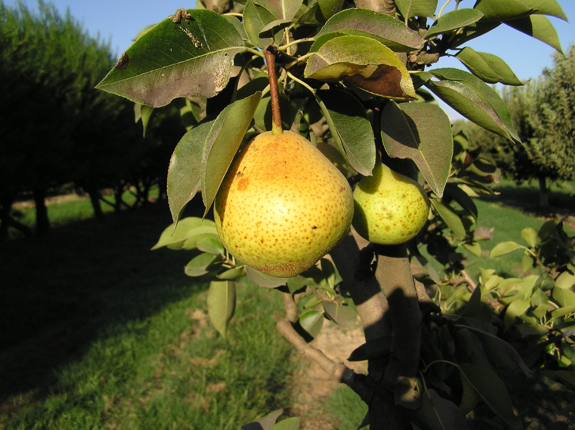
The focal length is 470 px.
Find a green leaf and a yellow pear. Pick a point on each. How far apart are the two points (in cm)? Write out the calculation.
Green leaf: at (177, 61), depth ~ 25.0 cm
Yellow pear: at (282, 205), depth ~ 24.6 cm
Gap across the image ~ 9.4 cm
Depth gap = 25.0 - 24.6 = 0.4 cm
Straight-line distance = sqrt(gap across the image**2 + depth gap**2) = sqrt(9.4**2 + 0.4**2) = 9.4 cm
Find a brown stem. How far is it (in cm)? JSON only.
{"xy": [273, 91], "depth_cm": 24.7}
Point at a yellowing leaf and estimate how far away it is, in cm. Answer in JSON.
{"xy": [362, 66], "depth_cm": 21.8}
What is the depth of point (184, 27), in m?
0.244
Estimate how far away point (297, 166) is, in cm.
25.6
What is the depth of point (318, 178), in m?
0.257
